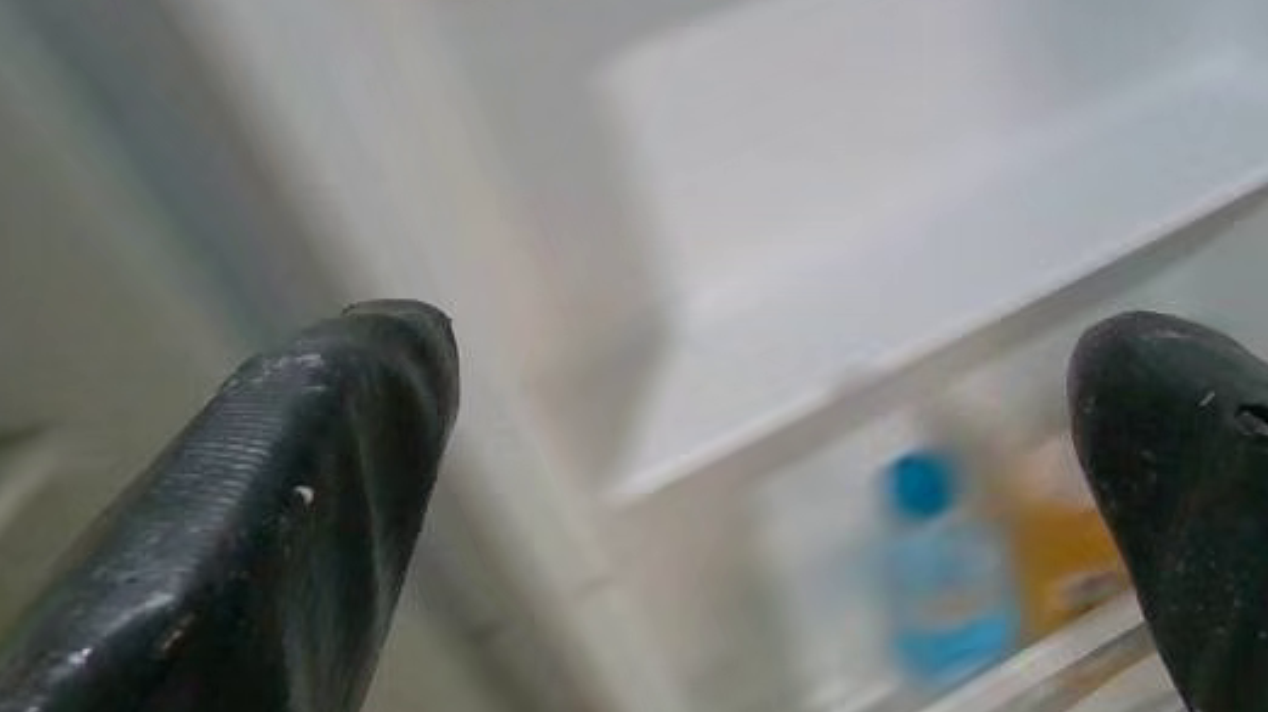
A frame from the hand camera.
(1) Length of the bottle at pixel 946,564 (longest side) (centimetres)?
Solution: About 11.0 cm
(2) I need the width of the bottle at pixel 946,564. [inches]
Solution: About 2.3 in
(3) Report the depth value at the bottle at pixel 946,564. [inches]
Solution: About 17.9 in
